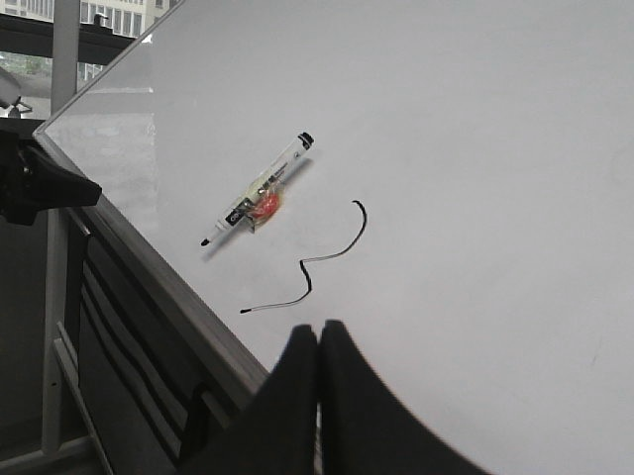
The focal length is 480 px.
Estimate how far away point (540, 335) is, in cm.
27.8
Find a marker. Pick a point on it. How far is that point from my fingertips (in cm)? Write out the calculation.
Where the fingertips would meet: at (323, 358), depth: about 11.7 cm
Marker: at (293, 152), depth: about 43.4 cm
Ahead = object depth - fingertip depth = 43.4 - 11.7 = 31.7 cm
Right of the fingertips: about -2.5 cm
Down from the fingertips: about -9.9 cm
Distance = sqrt(ahead^2 + right^2 + down^2) = sqrt(31.7^2 + (-2.5)^2 + (-9.9)^2) = 33.3 cm
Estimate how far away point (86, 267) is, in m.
0.707
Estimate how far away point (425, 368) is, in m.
0.297
